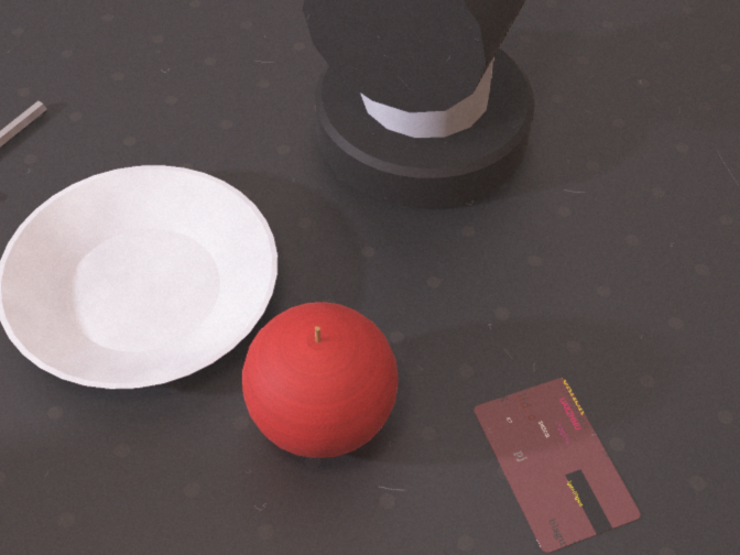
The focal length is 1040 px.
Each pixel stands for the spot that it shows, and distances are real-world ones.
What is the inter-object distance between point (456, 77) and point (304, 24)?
0.220m

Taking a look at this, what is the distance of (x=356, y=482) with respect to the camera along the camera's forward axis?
1.715 feet

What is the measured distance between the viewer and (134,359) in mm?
556

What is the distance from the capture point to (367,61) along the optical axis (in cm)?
56.2

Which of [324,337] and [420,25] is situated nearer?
[324,337]

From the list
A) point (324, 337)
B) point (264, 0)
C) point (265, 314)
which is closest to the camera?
point (324, 337)

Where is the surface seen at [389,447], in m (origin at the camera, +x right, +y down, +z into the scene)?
(0.010, 0.087, 0.535)

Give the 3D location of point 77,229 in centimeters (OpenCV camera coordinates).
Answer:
(-16.9, -2.8, 60.5)

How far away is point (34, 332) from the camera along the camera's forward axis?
55.6 centimetres

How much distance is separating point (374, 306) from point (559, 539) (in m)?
0.164

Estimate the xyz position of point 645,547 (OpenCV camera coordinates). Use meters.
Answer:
(0.134, 0.131, 0.503)

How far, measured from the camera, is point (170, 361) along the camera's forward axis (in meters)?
0.549

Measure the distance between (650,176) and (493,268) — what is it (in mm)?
126

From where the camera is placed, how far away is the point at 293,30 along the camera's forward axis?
2.382 ft

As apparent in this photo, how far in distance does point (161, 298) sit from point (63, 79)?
7.90 inches

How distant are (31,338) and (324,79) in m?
0.236

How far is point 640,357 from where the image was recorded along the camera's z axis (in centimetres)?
56.8

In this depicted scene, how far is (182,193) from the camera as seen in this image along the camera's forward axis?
61.5cm

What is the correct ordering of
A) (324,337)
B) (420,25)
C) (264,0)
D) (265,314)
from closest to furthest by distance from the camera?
(324,337)
(420,25)
(265,314)
(264,0)

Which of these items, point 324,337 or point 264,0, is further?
point 264,0

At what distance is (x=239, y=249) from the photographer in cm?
59.5

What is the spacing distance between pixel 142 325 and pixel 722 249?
339 mm

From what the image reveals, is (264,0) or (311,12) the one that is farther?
(264,0)
